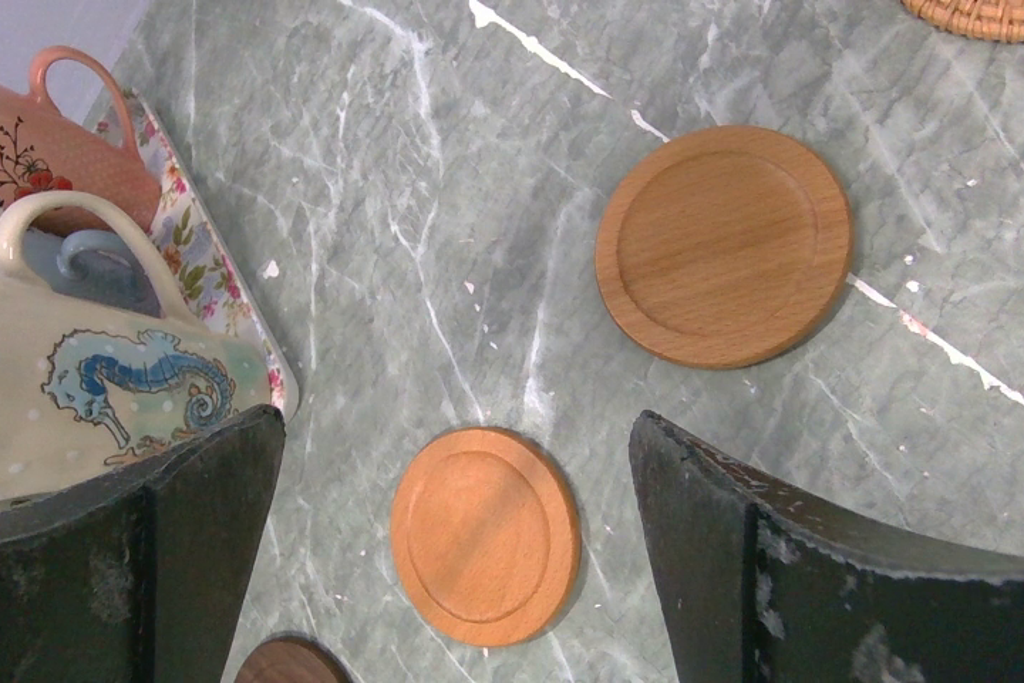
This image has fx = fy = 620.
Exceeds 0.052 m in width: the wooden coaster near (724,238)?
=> yes
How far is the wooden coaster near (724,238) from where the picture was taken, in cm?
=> 22.2 cm
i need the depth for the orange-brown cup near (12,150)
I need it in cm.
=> 32.8 cm
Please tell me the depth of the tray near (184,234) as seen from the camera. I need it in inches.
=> 15.6 in
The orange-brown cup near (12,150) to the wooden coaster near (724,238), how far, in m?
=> 0.363 m
